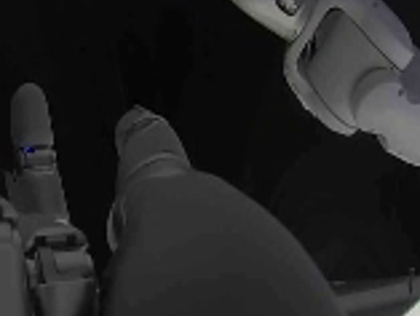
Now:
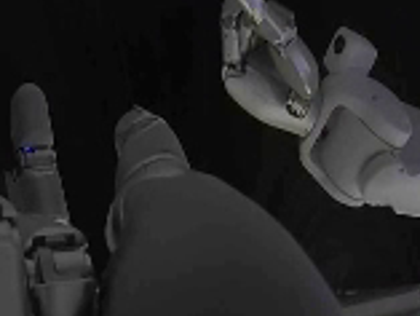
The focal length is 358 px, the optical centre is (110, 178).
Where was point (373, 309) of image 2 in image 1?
[362, 300]
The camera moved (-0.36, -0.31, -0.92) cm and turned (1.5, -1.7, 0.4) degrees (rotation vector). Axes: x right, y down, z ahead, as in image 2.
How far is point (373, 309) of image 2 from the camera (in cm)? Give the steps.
Match in image 1: (362, 300)
Lens distortion: too large to triangulate
Estimated depth ≈ 188.4 cm
